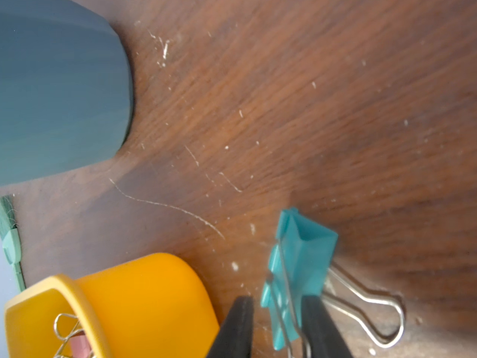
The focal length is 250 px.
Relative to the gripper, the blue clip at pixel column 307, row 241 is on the right.
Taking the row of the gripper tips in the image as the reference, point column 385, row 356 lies below it.
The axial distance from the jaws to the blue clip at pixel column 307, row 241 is 1.5cm.
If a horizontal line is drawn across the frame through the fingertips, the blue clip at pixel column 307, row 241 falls above it.
